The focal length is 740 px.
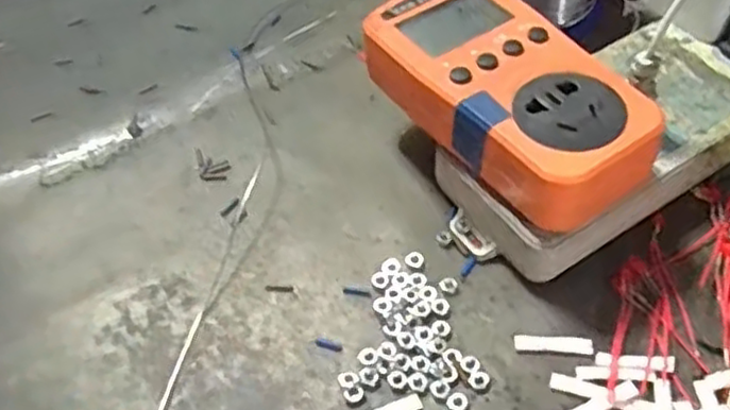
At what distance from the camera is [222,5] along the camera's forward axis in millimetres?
434

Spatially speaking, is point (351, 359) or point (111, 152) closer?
point (351, 359)

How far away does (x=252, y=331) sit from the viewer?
30.0cm

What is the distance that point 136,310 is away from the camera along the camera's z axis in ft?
1.016

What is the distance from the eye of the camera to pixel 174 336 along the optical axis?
11.82 inches

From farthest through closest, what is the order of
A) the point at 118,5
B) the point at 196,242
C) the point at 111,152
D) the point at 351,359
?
the point at 118,5
the point at 111,152
the point at 196,242
the point at 351,359

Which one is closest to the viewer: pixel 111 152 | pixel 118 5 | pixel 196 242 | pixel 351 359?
pixel 351 359

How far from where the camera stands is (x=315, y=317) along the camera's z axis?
301 millimetres

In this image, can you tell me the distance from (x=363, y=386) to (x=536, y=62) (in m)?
0.142

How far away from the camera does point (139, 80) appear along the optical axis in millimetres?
401

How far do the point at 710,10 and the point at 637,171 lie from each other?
118 millimetres

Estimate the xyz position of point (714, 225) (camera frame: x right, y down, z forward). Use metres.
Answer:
(0.151, 0.009, 0.311)

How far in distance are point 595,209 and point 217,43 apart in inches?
9.44

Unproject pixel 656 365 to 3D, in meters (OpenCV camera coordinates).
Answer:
(0.109, 0.060, 0.273)

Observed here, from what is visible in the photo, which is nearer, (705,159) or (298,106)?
(705,159)

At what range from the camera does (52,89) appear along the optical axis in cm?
40.5

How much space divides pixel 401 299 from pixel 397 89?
8.7cm

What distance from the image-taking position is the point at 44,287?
0.322 m

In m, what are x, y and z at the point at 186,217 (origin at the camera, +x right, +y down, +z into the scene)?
(-0.080, 0.005, 0.342)

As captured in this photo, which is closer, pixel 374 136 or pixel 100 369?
pixel 100 369

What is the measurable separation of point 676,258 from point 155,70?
0.915 ft

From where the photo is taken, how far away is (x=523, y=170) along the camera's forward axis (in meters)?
0.266

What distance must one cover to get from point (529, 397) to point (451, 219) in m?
0.084
